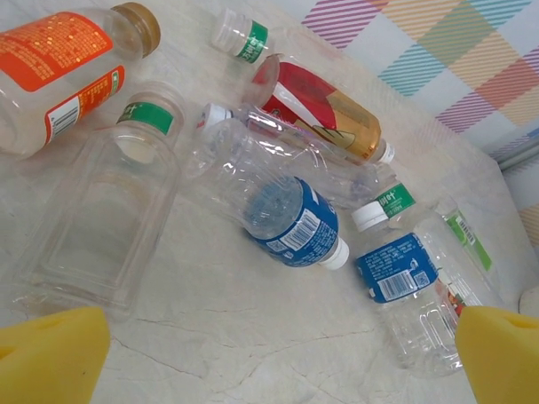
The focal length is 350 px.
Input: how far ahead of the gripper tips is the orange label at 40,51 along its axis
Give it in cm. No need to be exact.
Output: 13 cm.
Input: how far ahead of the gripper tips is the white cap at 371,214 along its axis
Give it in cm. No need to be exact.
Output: 22 cm.
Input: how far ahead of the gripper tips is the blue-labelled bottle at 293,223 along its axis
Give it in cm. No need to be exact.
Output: 14 cm.
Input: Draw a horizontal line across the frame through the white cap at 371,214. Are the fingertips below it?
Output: Yes.
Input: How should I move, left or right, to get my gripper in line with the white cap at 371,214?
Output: Right.
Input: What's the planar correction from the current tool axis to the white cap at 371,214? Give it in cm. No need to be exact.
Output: Right: 9 cm, then down: 9 cm.
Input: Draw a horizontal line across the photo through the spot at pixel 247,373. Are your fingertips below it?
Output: No.
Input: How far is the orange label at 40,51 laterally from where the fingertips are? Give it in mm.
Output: Left: 127 mm.
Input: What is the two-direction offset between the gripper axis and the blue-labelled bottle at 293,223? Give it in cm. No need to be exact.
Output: Right: 1 cm, then down: 5 cm.
